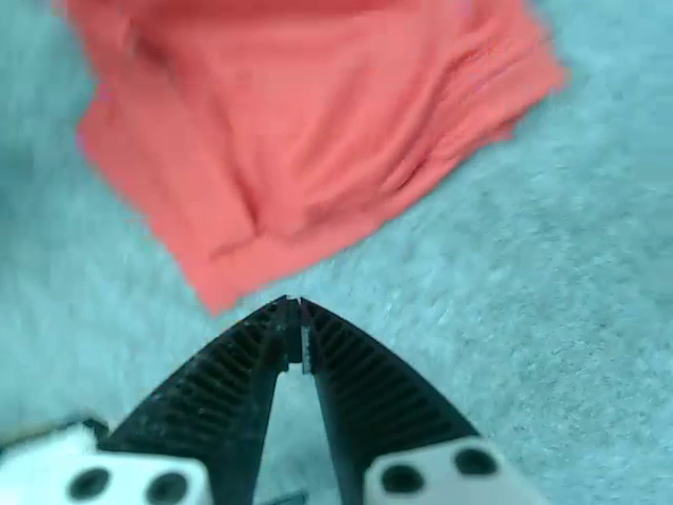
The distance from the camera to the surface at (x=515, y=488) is 7 centimeters.
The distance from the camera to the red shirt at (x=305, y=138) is 22 centimeters.
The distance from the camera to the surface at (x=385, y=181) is 23 centimeters.
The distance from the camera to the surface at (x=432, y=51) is 21 centimeters.
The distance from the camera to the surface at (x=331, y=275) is 25 centimeters.
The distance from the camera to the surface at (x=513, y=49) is 21 centimeters.
